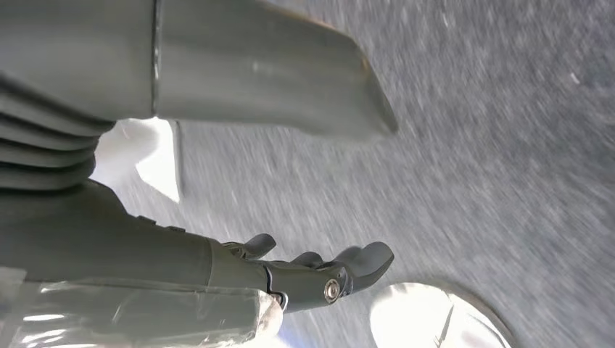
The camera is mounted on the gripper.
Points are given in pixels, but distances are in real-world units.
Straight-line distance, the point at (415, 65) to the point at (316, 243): fifty-two centimetres.
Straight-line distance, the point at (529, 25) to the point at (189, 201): one hundred nine centimetres.
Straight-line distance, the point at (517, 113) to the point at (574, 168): twelve centimetres.
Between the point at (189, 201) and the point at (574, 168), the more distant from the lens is the point at (189, 201).
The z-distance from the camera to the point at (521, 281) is fifty-nine centimetres.
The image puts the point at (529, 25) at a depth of forty-seven centimetres.
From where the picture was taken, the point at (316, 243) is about eighty-eight centimetres away.
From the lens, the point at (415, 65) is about fifty-eight centimetres away.
